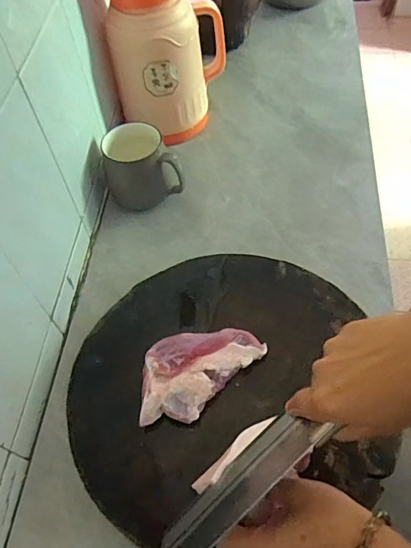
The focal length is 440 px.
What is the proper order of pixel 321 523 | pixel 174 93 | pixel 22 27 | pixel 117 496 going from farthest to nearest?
pixel 174 93 → pixel 22 27 → pixel 117 496 → pixel 321 523

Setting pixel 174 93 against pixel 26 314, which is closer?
pixel 26 314

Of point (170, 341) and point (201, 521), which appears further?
point (170, 341)

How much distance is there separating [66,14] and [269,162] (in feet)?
1.076

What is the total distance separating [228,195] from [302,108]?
229 millimetres

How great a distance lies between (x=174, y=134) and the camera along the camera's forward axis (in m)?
0.720

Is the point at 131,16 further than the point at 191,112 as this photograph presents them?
No

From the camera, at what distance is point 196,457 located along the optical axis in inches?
16.49

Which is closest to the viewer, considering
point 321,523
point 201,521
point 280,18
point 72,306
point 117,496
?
point 321,523

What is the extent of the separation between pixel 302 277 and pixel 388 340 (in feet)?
0.846

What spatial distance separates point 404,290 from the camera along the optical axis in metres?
1.450

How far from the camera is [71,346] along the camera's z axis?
0.542 meters

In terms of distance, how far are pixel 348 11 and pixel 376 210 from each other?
1.725 feet

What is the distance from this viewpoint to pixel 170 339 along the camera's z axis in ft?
1.501

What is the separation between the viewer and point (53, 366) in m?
0.519

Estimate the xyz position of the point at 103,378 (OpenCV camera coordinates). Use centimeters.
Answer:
(-11.0, 11.3, 47.5)

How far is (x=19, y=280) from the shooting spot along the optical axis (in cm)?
44.2

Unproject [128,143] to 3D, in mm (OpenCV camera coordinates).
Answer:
(-106, -178, 632)

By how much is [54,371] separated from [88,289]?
117mm

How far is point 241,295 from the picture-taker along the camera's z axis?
51.6cm

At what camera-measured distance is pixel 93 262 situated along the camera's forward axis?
61.0 centimetres

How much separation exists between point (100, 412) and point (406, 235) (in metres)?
1.334

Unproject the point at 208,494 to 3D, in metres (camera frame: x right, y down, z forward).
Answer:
(0.003, 0.184, 0.356)
